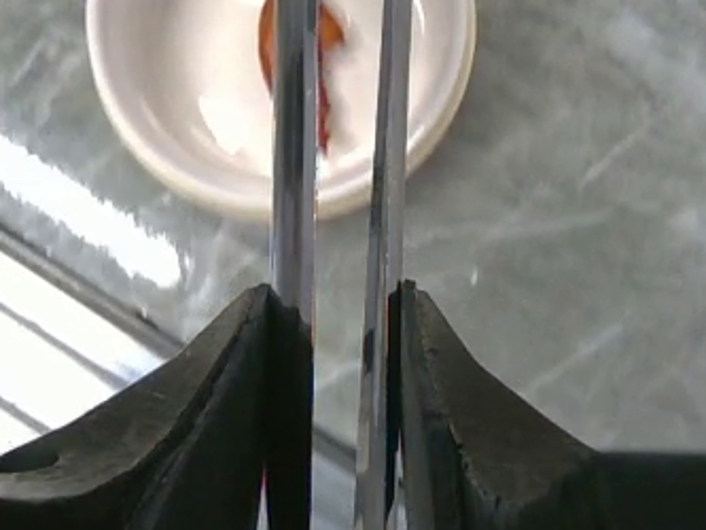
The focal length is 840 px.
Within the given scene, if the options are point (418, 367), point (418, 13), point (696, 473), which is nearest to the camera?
point (696, 473)

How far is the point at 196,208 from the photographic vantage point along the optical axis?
293mm

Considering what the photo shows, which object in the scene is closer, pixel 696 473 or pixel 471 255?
pixel 696 473

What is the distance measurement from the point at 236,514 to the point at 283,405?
0.03 m

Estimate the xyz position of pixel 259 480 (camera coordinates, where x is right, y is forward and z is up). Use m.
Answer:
(-0.014, 0.128, -0.032)

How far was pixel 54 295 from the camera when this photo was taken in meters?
0.30

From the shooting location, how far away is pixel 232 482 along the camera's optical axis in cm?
10.4

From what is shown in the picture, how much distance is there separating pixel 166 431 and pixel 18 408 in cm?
23.7

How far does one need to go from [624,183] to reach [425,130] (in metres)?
0.09

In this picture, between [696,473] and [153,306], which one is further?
[153,306]

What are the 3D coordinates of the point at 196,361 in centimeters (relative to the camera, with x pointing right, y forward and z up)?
(-2.0, 10.9, -1.2)

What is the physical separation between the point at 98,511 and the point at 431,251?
0.791ft

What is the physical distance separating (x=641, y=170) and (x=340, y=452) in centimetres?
14.5

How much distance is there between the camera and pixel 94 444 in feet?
0.27

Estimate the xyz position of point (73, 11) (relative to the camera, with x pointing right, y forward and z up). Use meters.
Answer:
(-0.098, 0.288, 0.089)

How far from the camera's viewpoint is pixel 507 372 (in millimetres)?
296

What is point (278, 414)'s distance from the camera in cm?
13.5

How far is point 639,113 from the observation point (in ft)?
0.94

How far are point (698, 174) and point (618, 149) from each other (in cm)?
3.0

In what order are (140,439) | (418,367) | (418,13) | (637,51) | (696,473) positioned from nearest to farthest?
(696,473)
(140,439)
(418,367)
(418,13)
(637,51)

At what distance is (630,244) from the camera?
11.46 inches

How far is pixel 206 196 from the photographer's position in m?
0.25

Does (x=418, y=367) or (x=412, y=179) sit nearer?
(x=418, y=367)
